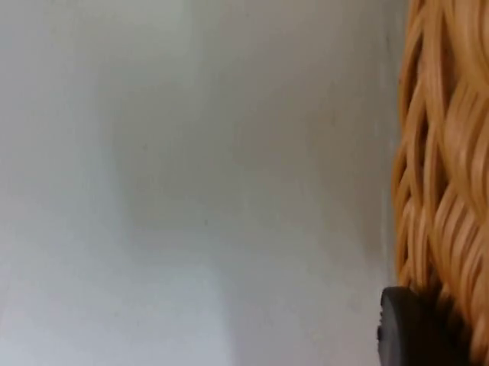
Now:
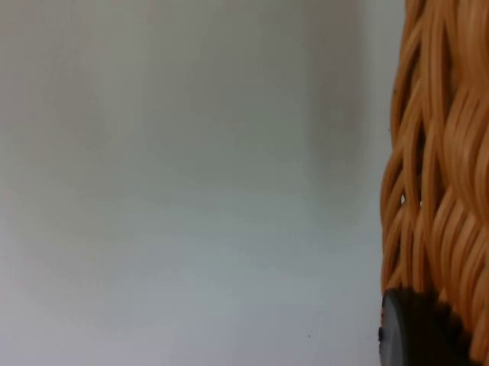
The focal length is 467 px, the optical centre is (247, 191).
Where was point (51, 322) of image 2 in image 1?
out of view
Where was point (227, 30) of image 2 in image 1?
out of view
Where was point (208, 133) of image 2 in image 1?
out of view
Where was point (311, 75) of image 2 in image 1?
out of view
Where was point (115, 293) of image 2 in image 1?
out of view
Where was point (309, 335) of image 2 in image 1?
out of view
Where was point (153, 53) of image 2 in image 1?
out of view
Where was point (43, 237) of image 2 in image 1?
out of view
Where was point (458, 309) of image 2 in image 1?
on the gripper
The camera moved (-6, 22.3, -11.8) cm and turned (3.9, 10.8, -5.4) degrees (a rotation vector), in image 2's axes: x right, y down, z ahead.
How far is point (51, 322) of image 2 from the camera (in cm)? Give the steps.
Match in image 1: out of view, so can't triangulate
Depth ≈ 24.8 cm
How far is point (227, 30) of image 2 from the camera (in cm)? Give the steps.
Match in image 1: out of view, so can't triangulate
Depth ≈ 25.4 cm
